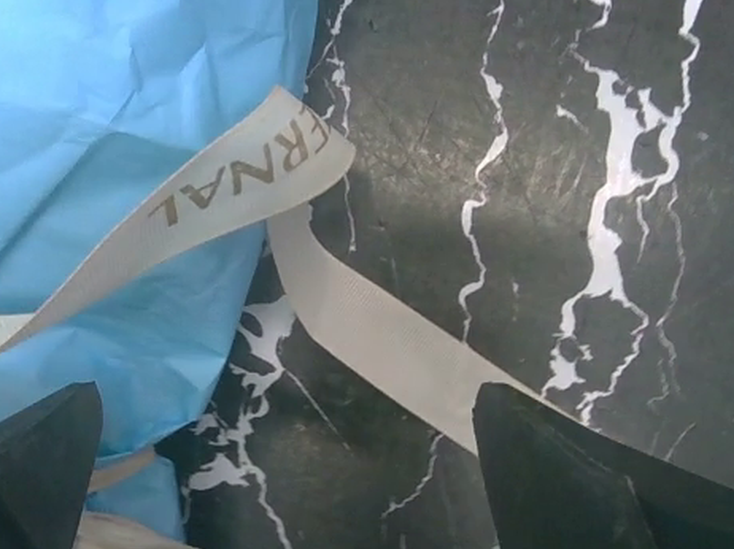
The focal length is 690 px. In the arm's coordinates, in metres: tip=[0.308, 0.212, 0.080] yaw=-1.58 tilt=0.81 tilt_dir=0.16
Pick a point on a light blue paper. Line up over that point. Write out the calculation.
Light blue paper: at (62, 46)
Where the gripper would land: (302, 350)
Gap right in the image ≈ -0.030 m
Gap up in the image ≈ 0.067 m
Image right, in the arm's axes = (cos(yaw), sin(yaw)) = (cos(-1.58), sin(-1.58)) = (-0.009, -1.000)
Image up, in the arm's axes = (-sin(yaw), cos(yaw)) = (1.000, -0.009)
Move = gap right × image right + gap up × image up = -0.030 × (-0.009, -1.000) + 0.067 × (1.000, -0.009) = (0.067, 0.029) m
New position = tip + move = (0.308, 0.212) + (0.067, 0.029) = (0.375, 0.241) m
Length of the move = √(0.067² + 0.029²) = 0.073 m
Lined up before the move (within 0.02 m)? 0.073 ≥ 0.02, so no
